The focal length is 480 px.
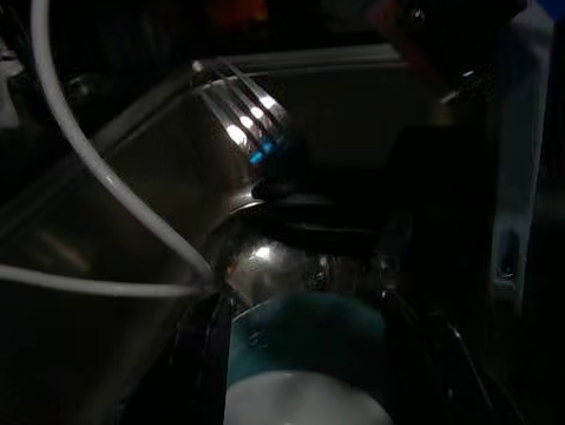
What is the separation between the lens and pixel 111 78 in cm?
53.9

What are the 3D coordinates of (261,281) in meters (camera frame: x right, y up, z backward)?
(-0.021, -0.069, -0.482)

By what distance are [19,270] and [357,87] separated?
0.391 m

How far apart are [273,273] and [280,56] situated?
263 millimetres

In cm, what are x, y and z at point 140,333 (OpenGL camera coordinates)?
(-14.0, -11.9, -46.9)

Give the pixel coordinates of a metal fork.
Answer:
(250,122)

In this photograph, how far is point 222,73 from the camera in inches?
23.15

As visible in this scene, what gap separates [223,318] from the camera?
0.097m

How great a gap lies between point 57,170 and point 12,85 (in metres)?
0.081

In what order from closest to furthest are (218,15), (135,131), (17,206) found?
(17,206) < (135,131) < (218,15)

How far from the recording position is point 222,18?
24.42 inches

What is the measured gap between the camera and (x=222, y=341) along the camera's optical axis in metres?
0.090

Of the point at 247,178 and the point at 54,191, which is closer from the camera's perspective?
the point at 54,191

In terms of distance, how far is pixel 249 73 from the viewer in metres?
0.581

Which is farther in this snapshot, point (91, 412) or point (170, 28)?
point (170, 28)

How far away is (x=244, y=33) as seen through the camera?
2.067 ft

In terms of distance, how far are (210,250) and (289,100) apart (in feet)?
0.676

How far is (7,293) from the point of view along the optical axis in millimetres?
354
